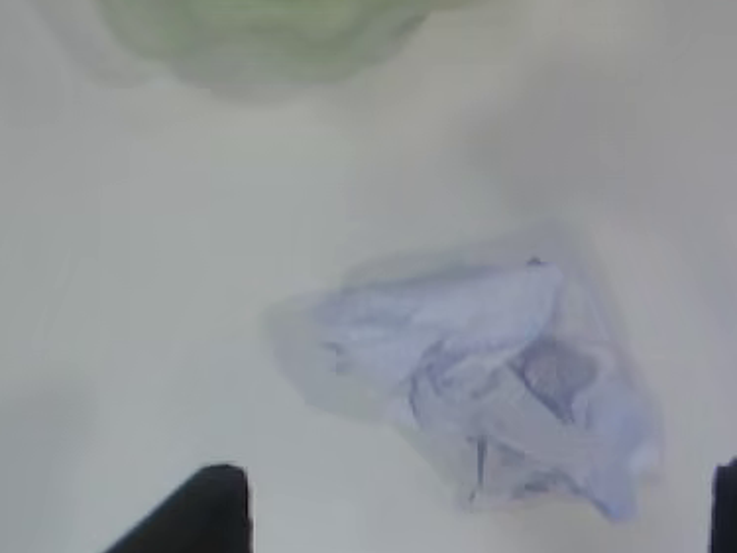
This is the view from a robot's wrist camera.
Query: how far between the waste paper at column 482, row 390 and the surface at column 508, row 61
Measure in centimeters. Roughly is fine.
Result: approximately 17 cm
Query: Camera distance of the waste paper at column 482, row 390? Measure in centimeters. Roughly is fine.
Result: approximately 34 cm
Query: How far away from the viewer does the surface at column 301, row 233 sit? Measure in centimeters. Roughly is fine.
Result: approximately 42 cm
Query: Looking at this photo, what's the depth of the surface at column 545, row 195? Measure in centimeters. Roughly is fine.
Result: approximately 42 cm
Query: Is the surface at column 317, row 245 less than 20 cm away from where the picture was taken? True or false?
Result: false
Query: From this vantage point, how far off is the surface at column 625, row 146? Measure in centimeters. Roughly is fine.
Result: approximately 42 cm
